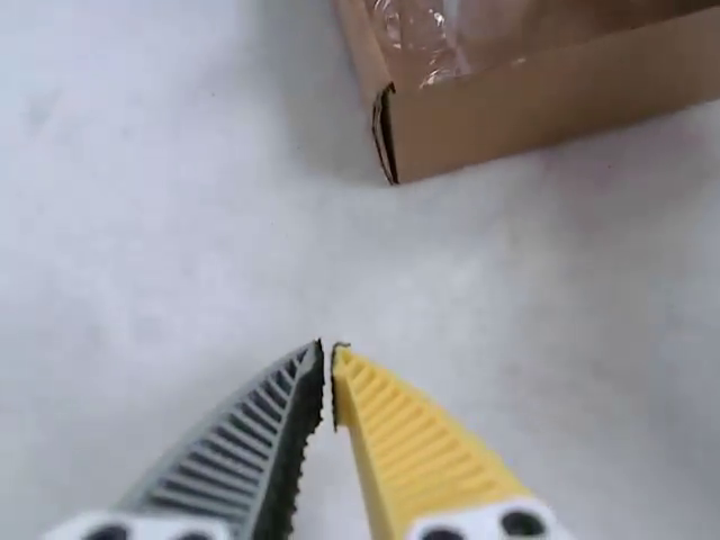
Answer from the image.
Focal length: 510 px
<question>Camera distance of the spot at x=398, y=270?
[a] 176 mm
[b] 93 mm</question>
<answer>[a] 176 mm</answer>
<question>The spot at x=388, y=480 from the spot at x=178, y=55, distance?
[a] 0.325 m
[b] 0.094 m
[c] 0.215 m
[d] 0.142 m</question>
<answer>[c] 0.215 m</answer>
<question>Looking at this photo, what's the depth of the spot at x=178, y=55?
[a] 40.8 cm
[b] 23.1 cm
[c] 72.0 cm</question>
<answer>[b] 23.1 cm</answer>
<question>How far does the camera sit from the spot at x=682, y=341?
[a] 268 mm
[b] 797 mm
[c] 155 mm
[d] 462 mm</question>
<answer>[c] 155 mm</answer>
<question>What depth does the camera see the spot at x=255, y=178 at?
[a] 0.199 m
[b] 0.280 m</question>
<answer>[a] 0.199 m</answer>
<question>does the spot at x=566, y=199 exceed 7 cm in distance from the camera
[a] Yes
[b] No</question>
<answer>[a] Yes</answer>
